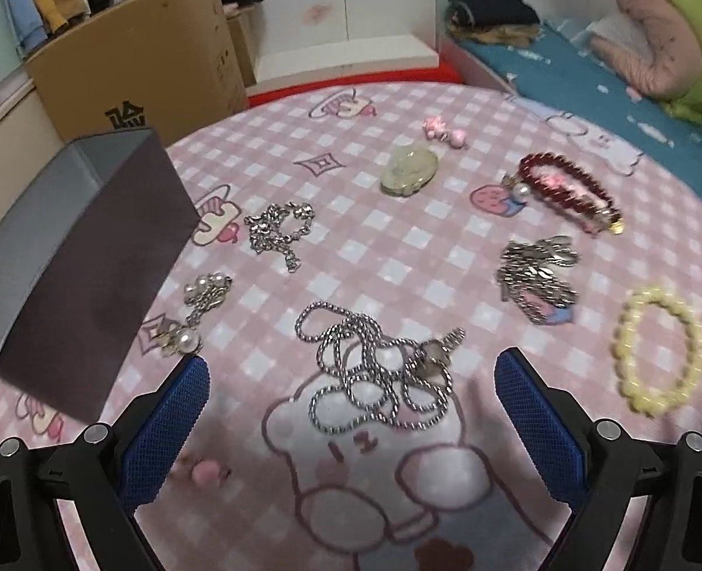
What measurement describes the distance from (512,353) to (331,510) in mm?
85

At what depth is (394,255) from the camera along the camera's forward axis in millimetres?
175

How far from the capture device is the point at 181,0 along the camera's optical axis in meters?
0.471

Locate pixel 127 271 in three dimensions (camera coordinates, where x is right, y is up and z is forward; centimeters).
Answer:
(-11.0, 0.5, 15.1)

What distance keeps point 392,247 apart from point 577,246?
103mm

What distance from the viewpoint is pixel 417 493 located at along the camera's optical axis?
11.4 cm

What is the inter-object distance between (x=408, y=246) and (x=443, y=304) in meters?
0.037

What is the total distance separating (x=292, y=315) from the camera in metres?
0.162

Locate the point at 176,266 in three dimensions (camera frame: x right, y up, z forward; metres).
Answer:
(-0.099, 0.010, 0.186)

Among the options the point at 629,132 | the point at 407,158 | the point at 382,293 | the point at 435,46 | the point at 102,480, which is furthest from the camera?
the point at 435,46

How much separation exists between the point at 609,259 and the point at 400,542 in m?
0.171

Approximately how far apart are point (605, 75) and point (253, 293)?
143.1 cm

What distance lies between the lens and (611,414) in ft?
0.382

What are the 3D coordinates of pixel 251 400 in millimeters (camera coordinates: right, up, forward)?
(-41, -48, 141)

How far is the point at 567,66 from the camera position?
2.981 ft

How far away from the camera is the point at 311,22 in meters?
1.124

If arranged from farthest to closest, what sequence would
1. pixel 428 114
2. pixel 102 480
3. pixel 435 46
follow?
pixel 435 46 > pixel 428 114 > pixel 102 480

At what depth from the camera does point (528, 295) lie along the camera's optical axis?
0.505 ft

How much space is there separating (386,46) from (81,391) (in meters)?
1.392

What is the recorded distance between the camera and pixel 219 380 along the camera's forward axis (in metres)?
0.146

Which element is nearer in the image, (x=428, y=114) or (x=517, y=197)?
(x=517, y=197)

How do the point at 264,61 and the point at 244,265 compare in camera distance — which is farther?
the point at 264,61

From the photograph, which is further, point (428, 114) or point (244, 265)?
point (428, 114)
